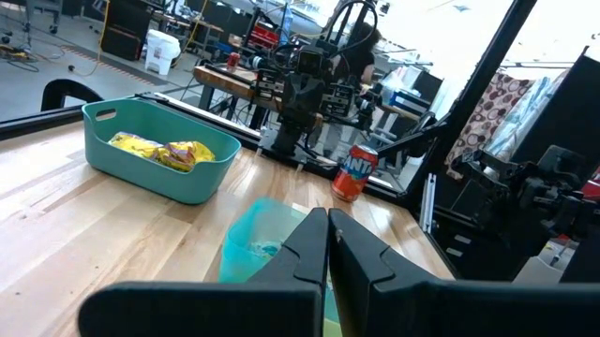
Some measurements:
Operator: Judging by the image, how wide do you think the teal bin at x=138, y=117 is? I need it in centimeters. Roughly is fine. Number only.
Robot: 19
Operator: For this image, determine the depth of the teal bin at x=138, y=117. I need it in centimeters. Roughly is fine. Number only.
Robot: 51
